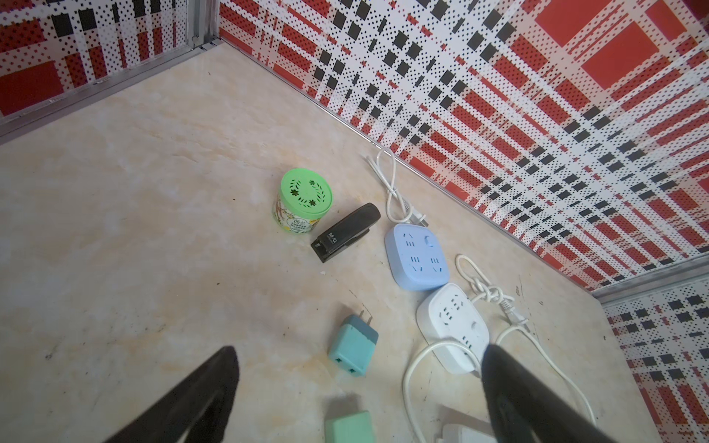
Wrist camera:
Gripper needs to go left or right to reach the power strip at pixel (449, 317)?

right

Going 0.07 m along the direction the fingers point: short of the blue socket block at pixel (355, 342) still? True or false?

True.

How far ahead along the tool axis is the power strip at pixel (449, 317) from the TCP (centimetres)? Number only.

19.6

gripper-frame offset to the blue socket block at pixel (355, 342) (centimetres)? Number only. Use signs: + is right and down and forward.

[-0.2, 14.7, 12.6]

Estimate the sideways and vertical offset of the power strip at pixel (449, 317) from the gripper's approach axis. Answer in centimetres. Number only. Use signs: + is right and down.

[13.0, 18.9]

